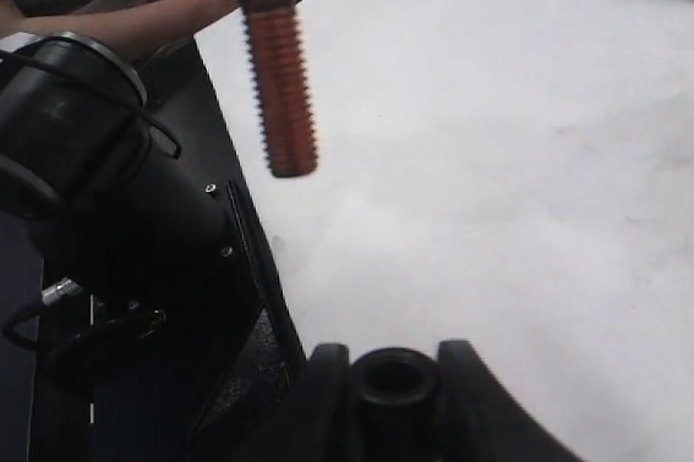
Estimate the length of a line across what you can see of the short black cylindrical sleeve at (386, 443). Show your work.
True span ~ 1.5 cm
Opposite edges: (351, 443), (435, 443)
Span in pixels = 435 - 351 = 84 px
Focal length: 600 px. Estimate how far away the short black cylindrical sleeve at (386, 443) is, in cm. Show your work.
Distance from the camera = focal length * true span / span in pixels = 600 * 1.5 / 84 = 10.7 cm
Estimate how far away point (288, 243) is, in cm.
40.4
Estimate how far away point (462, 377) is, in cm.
9.9
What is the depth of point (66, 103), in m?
0.324
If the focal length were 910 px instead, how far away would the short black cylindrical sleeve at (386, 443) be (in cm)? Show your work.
Distance from the camera = focal length * true span / span in pixels = 910 * 1.5 / 84 = 16.2 cm
